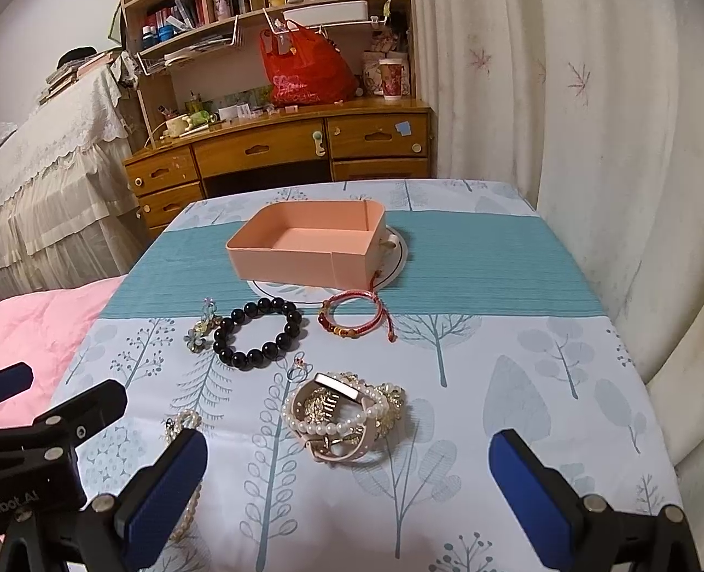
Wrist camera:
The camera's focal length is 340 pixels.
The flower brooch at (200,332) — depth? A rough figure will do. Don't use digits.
three hundred twenty-nine millimetres
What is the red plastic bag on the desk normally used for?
It is normally used for carrying goods such as shopping.
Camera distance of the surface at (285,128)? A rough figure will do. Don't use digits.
one thousand thirty-nine millimetres
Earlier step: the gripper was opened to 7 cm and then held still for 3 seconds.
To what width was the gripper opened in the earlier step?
The gripper was opened to 7 cm.
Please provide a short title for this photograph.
Robotic Gripper at a Bedroom Table
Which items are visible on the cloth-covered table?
The table holds an open pink box, a black beaded bracelet, a red cord bracelet, and assorted pearl and metallic jewellery.
